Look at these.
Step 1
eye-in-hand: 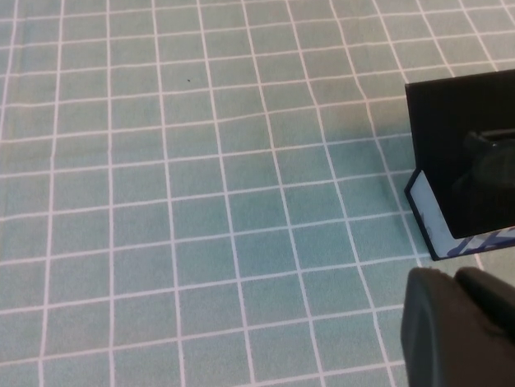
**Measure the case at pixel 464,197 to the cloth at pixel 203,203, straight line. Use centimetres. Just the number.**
20.6

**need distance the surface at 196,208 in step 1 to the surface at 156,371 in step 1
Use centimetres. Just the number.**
13.2

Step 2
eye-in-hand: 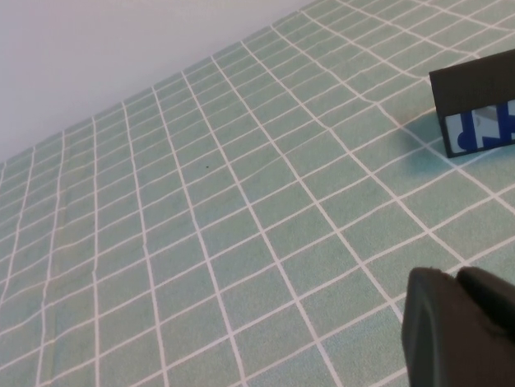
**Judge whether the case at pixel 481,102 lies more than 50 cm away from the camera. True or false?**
false

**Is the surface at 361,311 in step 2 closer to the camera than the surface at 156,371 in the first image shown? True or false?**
true

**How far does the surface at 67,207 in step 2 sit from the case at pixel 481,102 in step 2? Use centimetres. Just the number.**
42.4

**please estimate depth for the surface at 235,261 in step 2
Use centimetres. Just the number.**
37.2

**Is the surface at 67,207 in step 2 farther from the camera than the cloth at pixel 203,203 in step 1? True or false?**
true

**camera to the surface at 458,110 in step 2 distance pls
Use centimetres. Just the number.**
34.6

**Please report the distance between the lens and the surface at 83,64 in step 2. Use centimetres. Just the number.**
70.6

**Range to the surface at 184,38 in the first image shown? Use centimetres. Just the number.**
52.0

